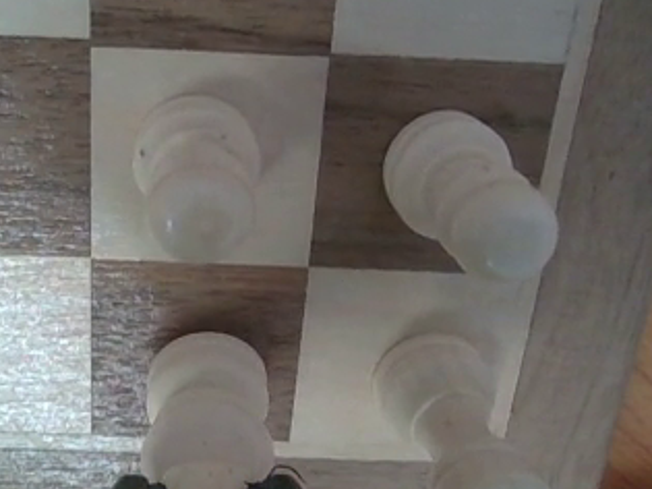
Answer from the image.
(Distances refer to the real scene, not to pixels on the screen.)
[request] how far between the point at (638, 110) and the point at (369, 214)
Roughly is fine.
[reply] Around 4 cm.
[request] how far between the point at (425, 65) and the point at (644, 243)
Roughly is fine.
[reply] Around 4 cm.
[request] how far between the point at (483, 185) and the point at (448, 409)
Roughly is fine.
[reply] Around 3 cm.
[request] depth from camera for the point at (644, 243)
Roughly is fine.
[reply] Estimated at 12 cm.
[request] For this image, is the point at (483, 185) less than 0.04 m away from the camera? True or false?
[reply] False
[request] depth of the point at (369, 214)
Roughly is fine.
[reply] It's about 11 cm away.
